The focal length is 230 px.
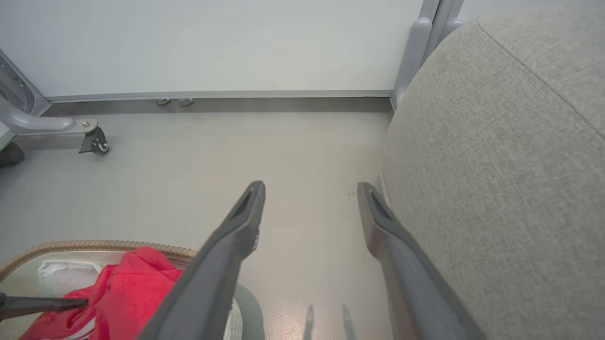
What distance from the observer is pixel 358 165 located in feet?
1.693

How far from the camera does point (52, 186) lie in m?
0.510

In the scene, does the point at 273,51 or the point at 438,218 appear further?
the point at 273,51

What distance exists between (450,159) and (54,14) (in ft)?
2.447

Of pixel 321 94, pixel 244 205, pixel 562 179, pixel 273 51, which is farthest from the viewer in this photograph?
pixel 321 94

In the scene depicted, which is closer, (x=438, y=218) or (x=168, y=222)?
(x=438, y=218)

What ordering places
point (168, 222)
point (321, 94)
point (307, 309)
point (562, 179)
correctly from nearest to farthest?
point (562, 179) → point (307, 309) → point (168, 222) → point (321, 94)

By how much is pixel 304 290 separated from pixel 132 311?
0.238 meters

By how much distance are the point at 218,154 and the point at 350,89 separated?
0.357m

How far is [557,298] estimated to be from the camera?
0.103 meters

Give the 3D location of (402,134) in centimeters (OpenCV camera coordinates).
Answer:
(12.2, -4.2, 28.0)

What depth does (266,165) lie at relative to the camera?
52.4 centimetres

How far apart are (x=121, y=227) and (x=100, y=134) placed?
0.259 meters

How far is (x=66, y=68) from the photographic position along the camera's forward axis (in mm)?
531

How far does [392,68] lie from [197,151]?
1.623ft

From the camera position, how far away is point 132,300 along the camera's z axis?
0.645 feet

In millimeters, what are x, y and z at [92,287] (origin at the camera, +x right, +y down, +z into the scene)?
(-238, 135, 252)

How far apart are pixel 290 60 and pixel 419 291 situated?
1.749ft

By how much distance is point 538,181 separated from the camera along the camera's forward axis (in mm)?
125

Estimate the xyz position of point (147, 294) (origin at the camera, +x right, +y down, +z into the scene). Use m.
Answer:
(-0.137, 0.111, 0.200)

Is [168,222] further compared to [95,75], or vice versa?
[95,75]

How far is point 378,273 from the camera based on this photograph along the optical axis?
1.235 ft

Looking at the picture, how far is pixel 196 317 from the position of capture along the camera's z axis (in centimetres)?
5.5
